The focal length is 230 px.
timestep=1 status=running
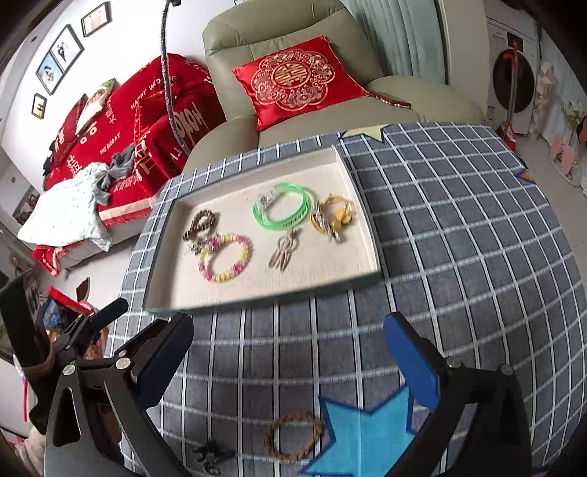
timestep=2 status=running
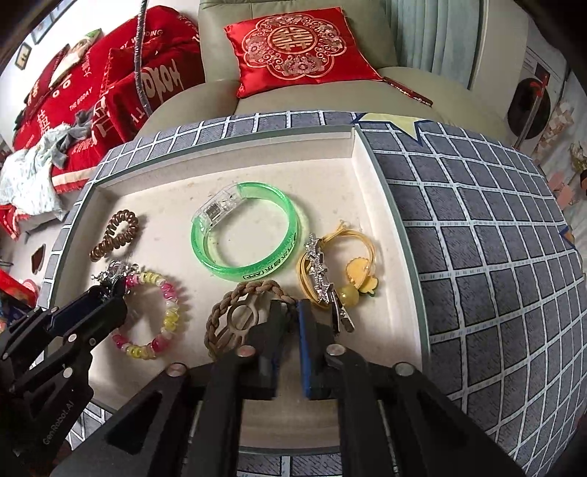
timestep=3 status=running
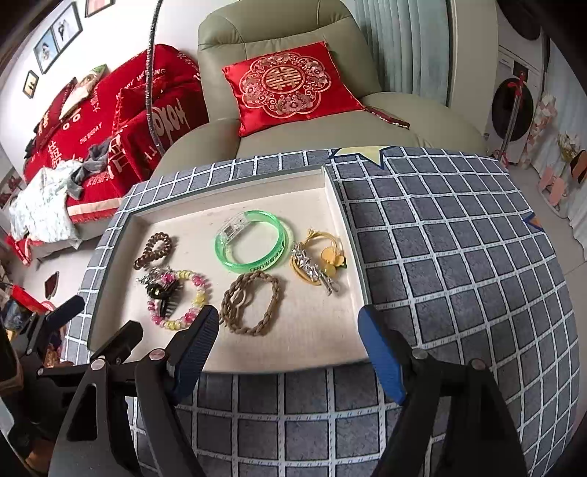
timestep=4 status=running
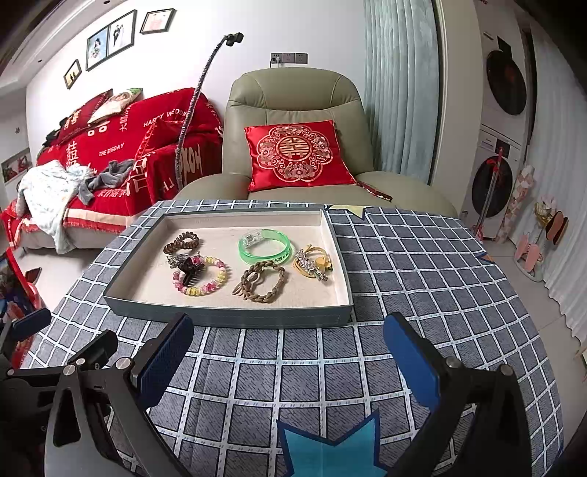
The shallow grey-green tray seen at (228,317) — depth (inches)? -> Depth: 8.3 in.
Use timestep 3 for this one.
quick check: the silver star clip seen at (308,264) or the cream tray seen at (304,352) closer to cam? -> Going with the cream tray.
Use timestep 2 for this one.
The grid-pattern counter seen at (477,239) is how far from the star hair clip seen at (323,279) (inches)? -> Estimated: 5.6 in.
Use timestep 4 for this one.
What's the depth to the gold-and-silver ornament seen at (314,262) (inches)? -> I'd estimate 12.0 in.
